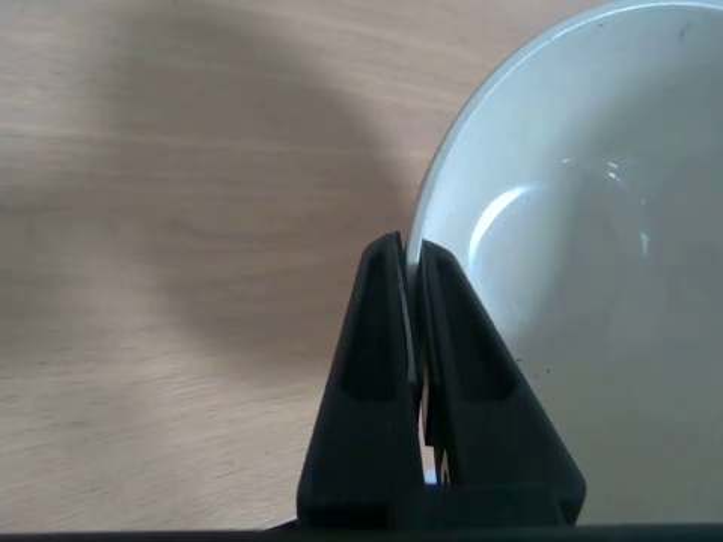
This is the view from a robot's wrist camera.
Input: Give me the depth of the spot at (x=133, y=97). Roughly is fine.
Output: 20 centimetres
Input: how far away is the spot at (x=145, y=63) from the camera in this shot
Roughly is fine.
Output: 21 centimetres
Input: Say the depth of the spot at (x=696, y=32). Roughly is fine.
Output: 12 centimetres
